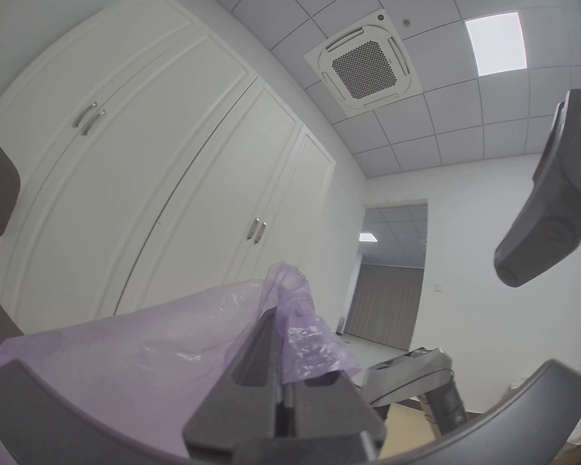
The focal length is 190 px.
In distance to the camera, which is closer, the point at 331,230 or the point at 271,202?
the point at 271,202

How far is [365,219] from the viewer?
14.283 ft

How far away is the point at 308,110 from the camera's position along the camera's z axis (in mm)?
2000

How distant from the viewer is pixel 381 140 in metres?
2.240

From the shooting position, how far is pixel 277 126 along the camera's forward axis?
95.5cm

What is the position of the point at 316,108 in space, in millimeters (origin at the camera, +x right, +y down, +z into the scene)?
(329, -1517, 2104)

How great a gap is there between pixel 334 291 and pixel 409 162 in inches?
81.20

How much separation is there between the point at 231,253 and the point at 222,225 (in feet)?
0.413

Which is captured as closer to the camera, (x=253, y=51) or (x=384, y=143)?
(x=253, y=51)

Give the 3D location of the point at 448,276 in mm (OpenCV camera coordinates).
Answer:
(1728, 521, 1794)

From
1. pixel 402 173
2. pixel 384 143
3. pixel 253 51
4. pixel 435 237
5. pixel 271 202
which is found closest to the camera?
pixel 271 202

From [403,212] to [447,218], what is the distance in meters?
1.658

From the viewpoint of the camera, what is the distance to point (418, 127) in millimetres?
1838

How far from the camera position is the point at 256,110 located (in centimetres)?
85.2

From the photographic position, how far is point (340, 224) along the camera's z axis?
2482 millimetres

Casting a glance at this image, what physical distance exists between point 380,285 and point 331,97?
6579mm

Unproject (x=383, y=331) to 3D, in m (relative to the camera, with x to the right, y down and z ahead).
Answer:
(3.166, 3.430, 6.031)

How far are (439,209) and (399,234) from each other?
100.44 inches

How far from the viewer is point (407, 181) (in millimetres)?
2549

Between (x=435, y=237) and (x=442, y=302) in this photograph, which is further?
(x=435, y=237)

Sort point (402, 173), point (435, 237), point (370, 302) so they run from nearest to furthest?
point (435, 237), point (402, 173), point (370, 302)

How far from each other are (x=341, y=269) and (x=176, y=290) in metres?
2.219

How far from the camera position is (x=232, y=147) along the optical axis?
77.5cm
